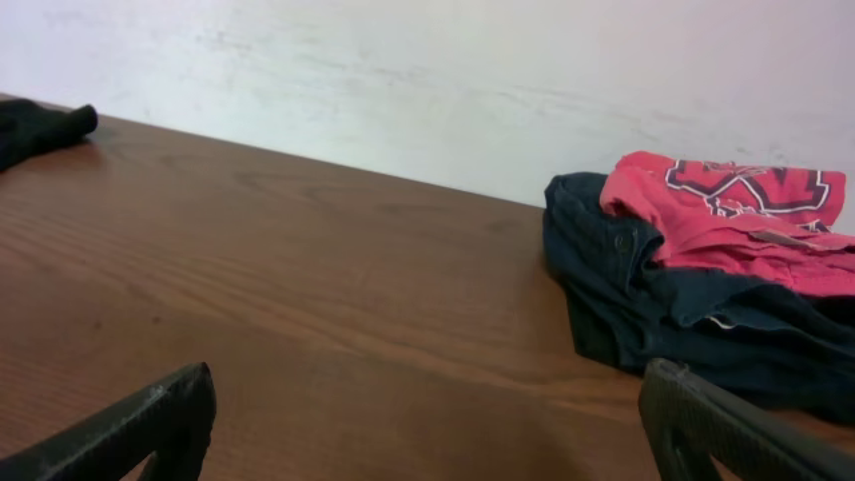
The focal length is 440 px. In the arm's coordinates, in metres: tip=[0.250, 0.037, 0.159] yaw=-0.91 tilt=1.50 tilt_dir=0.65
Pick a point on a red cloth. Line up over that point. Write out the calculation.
Red cloth: pixel (743, 218)
Spot straight below the gripper: below the picture
Gap right in the picture ~ 0.268 m
Gap up in the picture ~ 0.252 m
Picture right, in the arm's axes = (cos(yaw), sin(yaw)) = (cos(-0.91), sin(-0.91)) = (0.614, -0.790)
Picture up, in the arm's axes = (-sin(yaw), cos(yaw)) = (0.790, 0.614)
Move = gap right * picture right + gap up * picture up = 0.268 * (0.614, -0.790) + 0.252 * (0.790, 0.614) = (0.364, -0.057) m
Goal = tip + move = (0.250, 0.037) + (0.364, -0.057) = (0.614, -0.020) m
Distance to move = sqrt(0.364**2 + (-0.057)**2) = 0.368 m
Lined up before the move (within 0.02 m)? 0.368 >= 0.02, so no
